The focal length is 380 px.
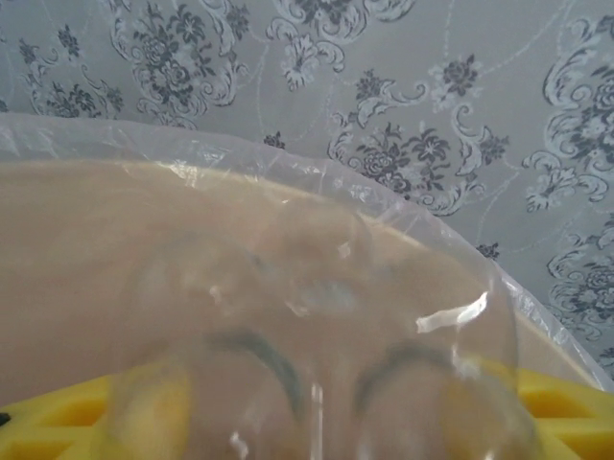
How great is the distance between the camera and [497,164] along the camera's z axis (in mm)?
153

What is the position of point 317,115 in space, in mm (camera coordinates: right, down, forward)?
(4, -51, 165)

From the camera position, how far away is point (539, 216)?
0.525ft

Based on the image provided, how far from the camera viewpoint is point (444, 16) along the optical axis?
0.127m

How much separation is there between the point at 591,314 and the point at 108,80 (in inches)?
10.61

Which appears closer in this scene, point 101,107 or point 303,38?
point 303,38

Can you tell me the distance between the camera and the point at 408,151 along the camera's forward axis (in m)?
0.162

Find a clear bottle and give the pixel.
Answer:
(317,364)

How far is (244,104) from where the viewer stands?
174 millimetres

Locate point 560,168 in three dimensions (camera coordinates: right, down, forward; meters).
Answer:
(0.099, -0.024, 0.145)

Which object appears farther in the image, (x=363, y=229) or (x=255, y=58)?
(x=255, y=58)

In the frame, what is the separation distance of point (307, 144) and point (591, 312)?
161mm

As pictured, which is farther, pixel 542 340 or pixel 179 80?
pixel 179 80

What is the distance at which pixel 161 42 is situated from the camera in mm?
168

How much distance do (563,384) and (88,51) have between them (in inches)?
8.93

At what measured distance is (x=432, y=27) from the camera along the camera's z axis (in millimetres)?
131

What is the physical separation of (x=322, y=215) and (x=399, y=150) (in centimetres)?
6.5

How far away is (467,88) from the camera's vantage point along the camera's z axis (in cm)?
13.9
